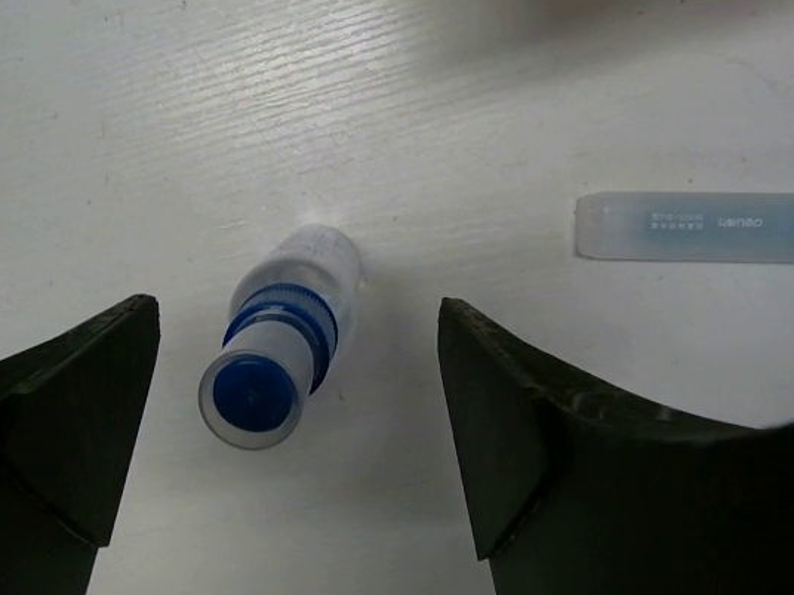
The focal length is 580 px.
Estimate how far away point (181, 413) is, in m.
0.233
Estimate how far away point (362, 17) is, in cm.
20.8
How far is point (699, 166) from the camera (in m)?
0.205
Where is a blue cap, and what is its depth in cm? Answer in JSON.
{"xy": [254, 391], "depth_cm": 9.4}
